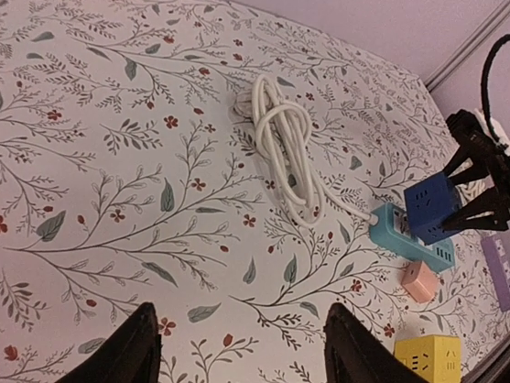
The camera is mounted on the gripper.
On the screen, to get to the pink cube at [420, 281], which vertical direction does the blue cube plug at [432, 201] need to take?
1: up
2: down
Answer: 2: down
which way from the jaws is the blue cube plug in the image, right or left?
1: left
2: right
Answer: 2: right
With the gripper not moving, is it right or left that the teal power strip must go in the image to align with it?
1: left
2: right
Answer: 1: left
